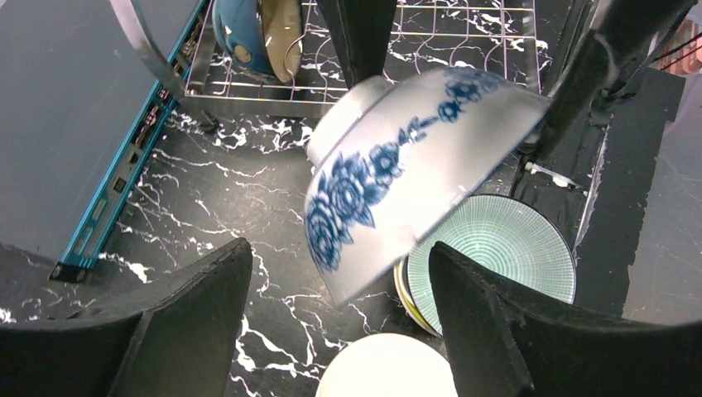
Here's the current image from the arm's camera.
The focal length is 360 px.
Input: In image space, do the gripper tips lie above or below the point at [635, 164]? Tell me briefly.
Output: In the photo, the gripper tips are below the point at [635, 164].
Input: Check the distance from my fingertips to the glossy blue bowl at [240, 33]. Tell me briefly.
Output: The glossy blue bowl at [240, 33] sits 26.9 centimeters from the gripper's fingertips.
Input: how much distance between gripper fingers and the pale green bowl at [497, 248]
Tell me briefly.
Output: From the end effector fingertips to the pale green bowl at [497, 248] it is 17.2 centimeters.
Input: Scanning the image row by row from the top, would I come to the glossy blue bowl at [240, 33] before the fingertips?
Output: Yes.
